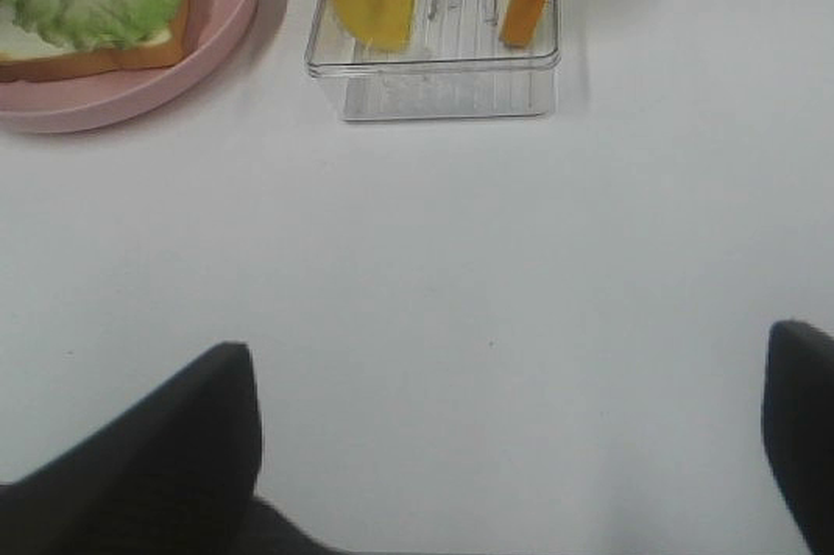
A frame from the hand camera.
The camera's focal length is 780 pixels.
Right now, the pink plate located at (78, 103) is 42.9 cm from the gripper tips.
